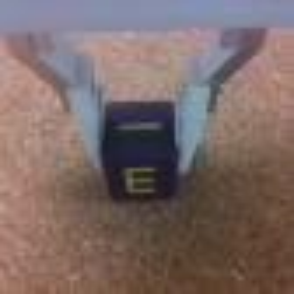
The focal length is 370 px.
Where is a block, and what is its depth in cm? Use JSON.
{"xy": [141, 152], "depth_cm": 16.9}
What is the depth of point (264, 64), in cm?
25.3
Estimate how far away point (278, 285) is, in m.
0.166
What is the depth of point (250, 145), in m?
0.213
